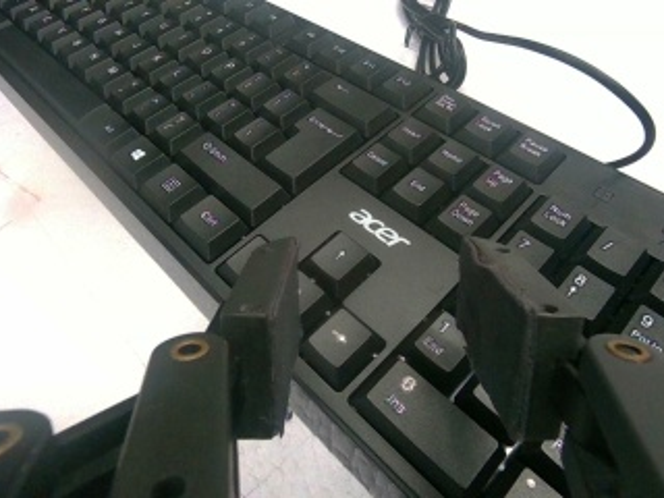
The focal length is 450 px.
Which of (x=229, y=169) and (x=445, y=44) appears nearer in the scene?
(x=229, y=169)

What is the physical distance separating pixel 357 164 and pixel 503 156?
52mm

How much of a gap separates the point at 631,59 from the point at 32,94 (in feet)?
0.970

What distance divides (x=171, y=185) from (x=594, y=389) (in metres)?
0.146

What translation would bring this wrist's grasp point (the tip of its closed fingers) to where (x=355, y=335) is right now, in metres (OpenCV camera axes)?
(-0.004, 0.018, 0.013)

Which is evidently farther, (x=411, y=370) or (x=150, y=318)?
(x=150, y=318)

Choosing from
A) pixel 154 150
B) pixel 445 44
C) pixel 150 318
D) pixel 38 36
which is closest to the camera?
pixel 150 318

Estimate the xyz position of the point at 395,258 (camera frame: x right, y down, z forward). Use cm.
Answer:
(2.0, 0.3, 14.2)

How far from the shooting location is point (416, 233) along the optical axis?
14.7 cm

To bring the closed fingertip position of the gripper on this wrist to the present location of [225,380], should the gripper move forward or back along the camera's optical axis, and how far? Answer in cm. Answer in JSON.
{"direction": "back", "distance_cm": 5.0}

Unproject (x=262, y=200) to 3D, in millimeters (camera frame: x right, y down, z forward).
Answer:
(-24, -17, 156)

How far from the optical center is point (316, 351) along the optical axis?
0.124 meters

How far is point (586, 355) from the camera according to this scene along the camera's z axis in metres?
0.065

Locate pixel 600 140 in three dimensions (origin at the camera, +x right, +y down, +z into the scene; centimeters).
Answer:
(11.6, -4.7, 19.1)

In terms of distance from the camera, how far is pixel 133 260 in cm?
17.0

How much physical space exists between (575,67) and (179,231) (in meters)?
0.145

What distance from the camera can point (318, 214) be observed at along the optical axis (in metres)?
0.155

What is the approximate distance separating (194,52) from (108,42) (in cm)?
5.0

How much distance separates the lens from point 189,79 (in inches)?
7.88

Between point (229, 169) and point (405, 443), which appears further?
point (229, 169)

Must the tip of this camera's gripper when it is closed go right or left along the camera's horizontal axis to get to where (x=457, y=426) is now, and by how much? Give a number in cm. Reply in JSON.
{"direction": "right", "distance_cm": 2.0}

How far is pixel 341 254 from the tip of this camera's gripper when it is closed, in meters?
0.030

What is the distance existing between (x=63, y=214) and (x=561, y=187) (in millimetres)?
192

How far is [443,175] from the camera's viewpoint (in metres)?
0.156

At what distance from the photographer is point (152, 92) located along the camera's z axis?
198 mm

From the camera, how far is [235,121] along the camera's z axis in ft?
0.595

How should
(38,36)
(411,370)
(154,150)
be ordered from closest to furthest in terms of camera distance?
(411,370) → (154,150) → (38,36)
